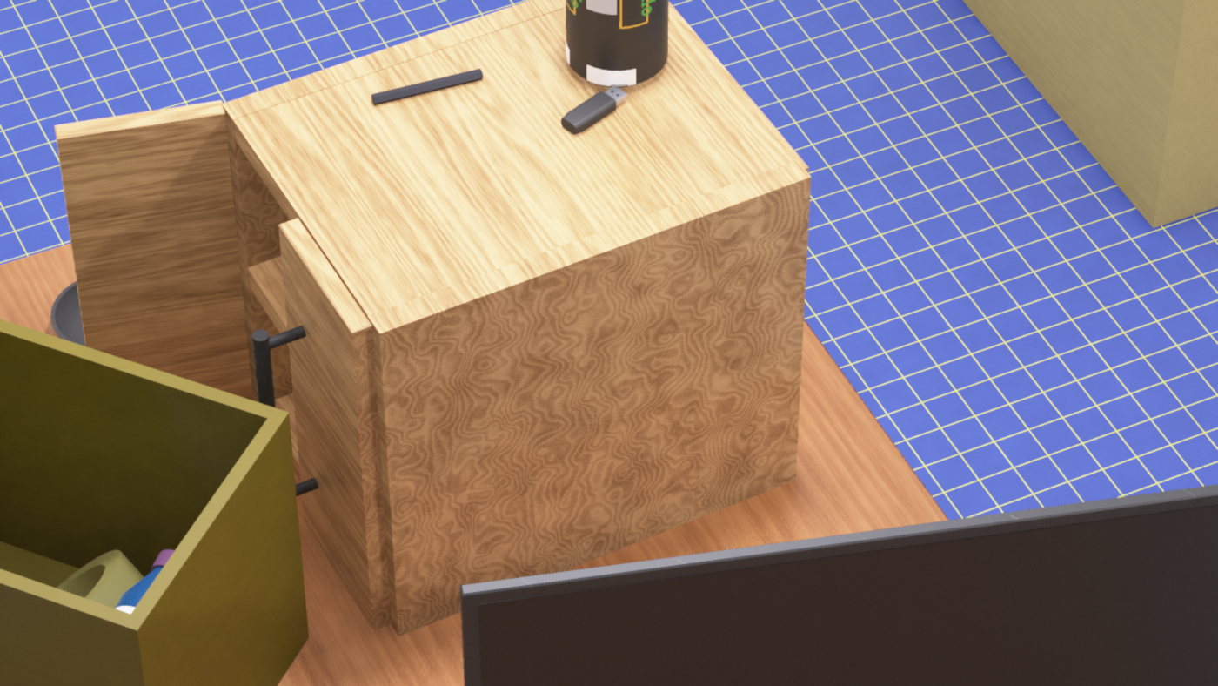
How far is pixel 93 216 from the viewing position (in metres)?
2.508

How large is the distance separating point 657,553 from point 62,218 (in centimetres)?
166.9

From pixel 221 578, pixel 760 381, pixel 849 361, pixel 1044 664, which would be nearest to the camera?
pixel 1044 664

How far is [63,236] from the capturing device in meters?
4.077

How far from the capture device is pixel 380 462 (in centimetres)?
241.7

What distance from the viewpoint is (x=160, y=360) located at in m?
2.616

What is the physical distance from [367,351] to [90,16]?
2.088 meters

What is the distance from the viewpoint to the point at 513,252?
7.791ft

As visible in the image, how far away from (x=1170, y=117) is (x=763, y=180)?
162.9 centimetres

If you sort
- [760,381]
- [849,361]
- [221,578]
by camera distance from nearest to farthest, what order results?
[221,578] → [760,381] → [849,361]

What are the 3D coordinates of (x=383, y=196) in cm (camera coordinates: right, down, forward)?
(-14.7, -9.5, 241.3)

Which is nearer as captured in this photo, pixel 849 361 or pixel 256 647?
pixel 256 647

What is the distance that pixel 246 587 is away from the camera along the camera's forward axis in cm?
239.0

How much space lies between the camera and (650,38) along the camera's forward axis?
2461 mm

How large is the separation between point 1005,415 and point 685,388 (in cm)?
142.6

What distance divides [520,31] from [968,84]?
179.1cm

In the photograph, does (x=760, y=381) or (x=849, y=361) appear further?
(x=849, y=361)

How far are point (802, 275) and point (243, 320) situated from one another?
406 mm

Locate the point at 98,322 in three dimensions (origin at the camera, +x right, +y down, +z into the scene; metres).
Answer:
(-0.354, -0.014, 2.577)

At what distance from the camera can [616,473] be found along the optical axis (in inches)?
99.45

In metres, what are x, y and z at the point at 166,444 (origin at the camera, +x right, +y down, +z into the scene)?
(-0.289, 0.066, 2.430)

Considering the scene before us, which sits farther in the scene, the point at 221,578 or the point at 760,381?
the point at 760,381

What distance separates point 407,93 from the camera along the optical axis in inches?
97.52
